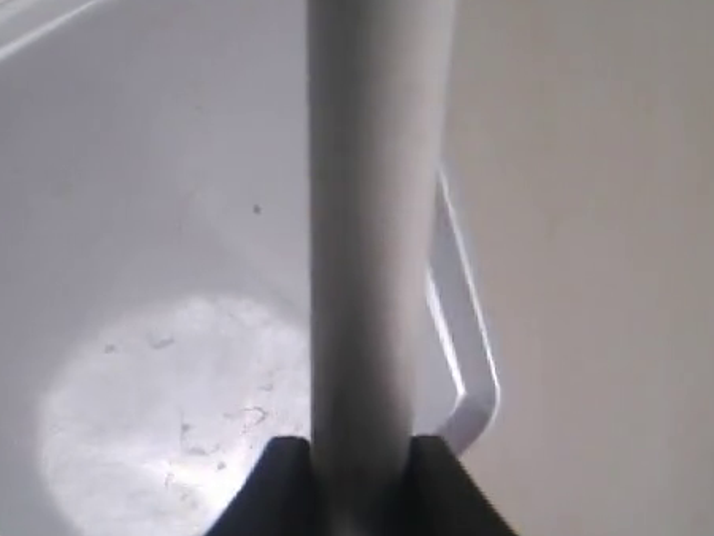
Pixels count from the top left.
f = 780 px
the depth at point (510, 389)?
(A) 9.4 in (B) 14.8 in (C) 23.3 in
(B)
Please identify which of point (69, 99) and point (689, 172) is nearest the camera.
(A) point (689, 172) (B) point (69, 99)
(B)
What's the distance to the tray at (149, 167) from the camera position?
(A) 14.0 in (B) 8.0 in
(B)
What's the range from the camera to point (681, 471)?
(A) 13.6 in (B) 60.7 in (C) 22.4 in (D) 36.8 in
(C)
